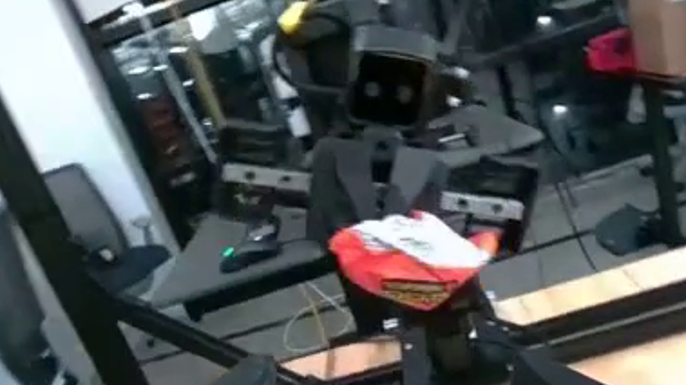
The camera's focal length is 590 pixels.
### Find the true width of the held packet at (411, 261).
Around 5cm across.

